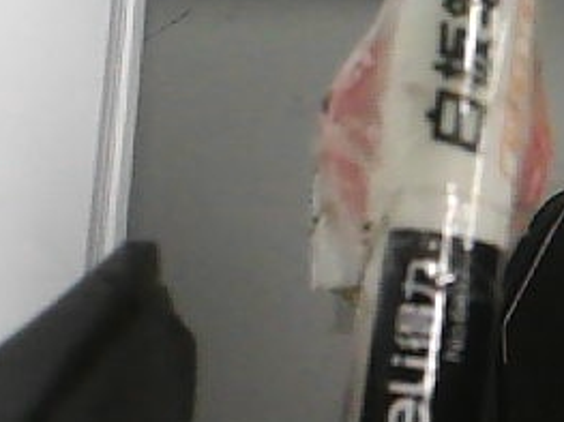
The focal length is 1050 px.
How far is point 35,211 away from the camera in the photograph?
404 mm

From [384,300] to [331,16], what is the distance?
1.13 meters

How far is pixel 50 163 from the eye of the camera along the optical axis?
412 mm

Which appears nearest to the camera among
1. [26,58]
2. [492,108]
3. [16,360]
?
[16,360]

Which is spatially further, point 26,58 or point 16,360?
point 26,58

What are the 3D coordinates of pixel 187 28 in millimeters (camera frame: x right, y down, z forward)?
(-111, -213, 1233)

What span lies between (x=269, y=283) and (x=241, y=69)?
0.25 meters

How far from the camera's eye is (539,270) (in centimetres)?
102.6

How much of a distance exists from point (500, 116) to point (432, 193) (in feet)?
0.04

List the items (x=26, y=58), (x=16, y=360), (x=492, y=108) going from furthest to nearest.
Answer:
1. (x=26, y=58)
2. (x=492, y=108)
3. (x=16, y=360)

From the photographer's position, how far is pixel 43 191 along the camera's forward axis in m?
0.41

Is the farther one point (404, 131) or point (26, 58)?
point (26, 58)

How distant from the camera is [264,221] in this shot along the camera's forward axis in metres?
1.17

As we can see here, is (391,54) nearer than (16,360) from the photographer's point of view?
No

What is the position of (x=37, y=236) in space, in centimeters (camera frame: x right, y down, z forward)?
(-8.9, 0.8, 40.5)

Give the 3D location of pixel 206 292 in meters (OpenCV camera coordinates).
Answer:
(-0.078, 0.085, 1.154)

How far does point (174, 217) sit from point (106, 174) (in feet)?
2.44

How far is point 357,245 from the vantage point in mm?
126

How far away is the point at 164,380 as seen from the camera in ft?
0.38

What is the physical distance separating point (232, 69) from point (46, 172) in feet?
2.69

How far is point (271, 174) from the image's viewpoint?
1.18m

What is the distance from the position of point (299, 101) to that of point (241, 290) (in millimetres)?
221

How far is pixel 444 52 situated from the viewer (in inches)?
4.66
